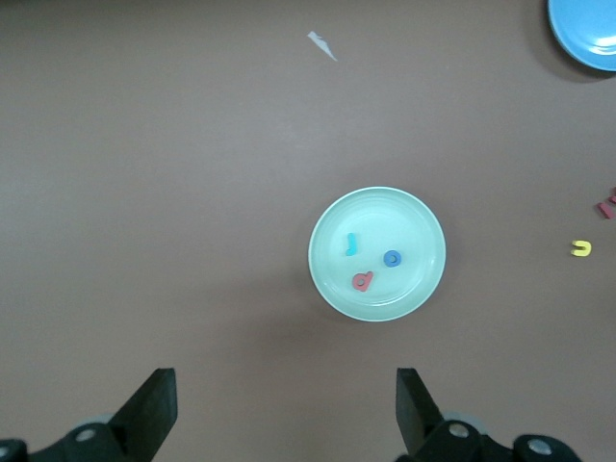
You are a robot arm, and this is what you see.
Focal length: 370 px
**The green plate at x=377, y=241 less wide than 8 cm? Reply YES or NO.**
NO

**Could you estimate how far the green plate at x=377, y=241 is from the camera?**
The green plate at x=377, y=241 sits 0.556 m from the camera.

